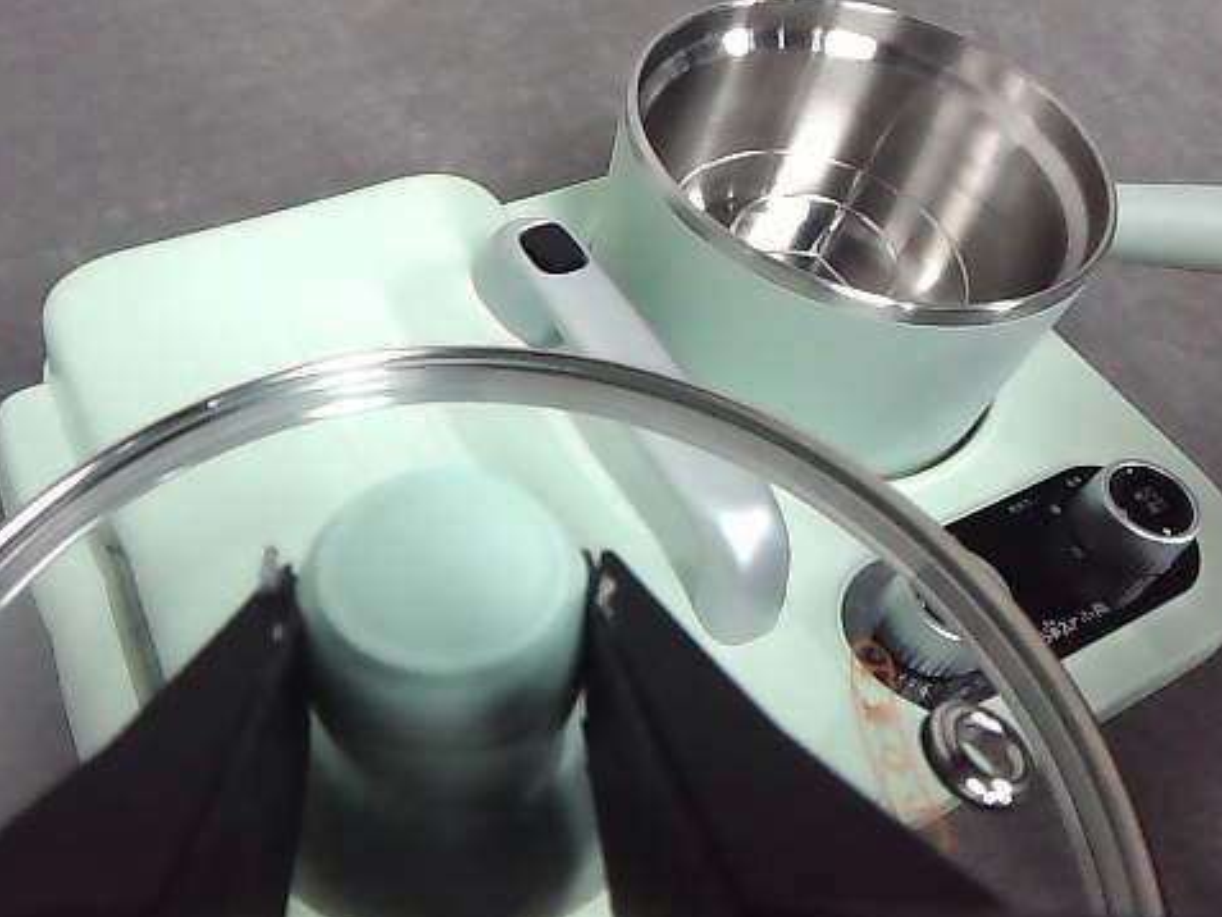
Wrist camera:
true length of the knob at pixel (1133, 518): 50 mm
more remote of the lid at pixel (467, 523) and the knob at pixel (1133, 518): the knob
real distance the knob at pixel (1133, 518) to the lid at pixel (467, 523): 331 mm
